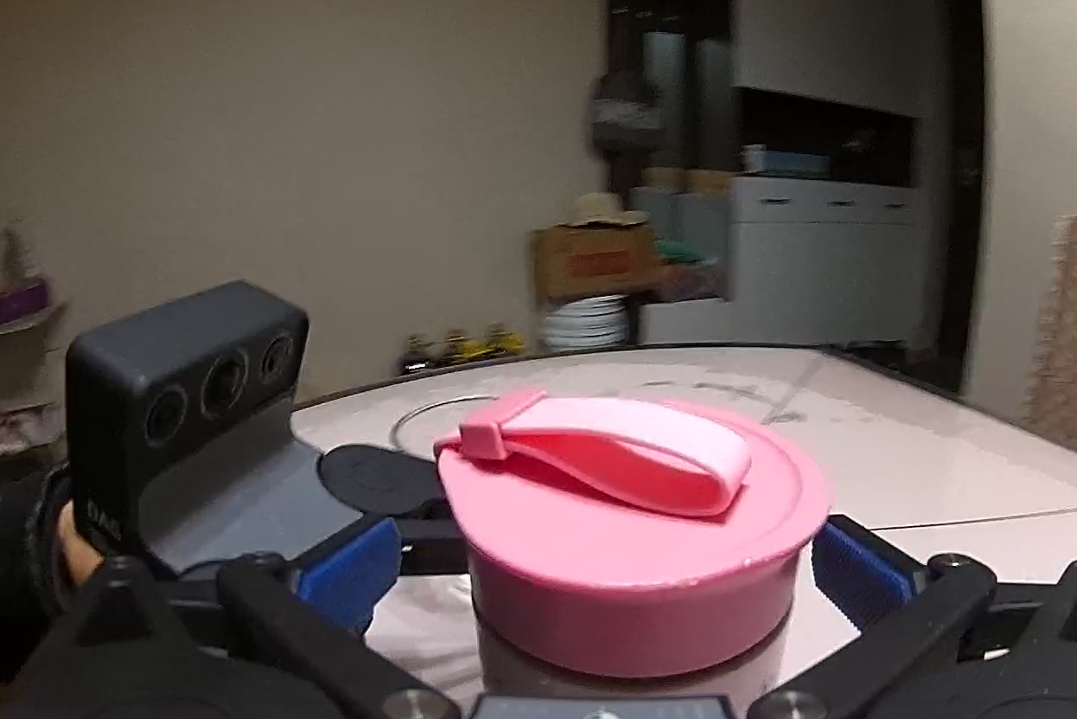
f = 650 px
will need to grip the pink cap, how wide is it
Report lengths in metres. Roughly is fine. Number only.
0.07
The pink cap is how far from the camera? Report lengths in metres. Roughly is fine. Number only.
0.11
